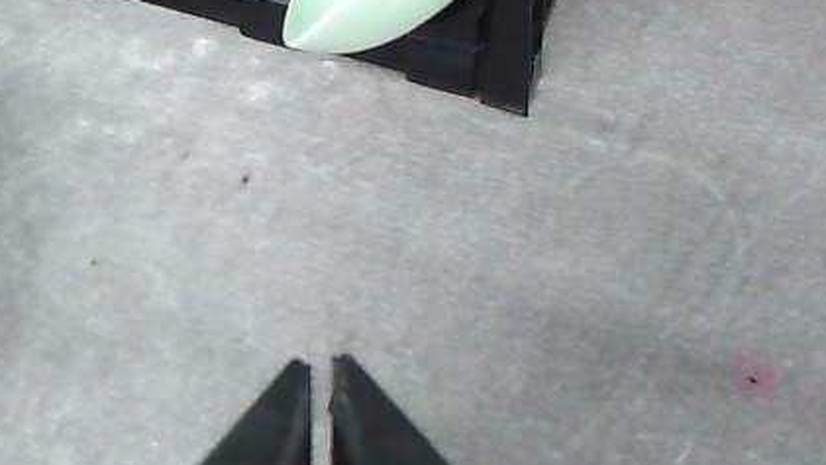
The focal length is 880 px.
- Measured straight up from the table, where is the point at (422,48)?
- 1.9 cm
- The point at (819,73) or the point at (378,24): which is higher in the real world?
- the point at (378,24)
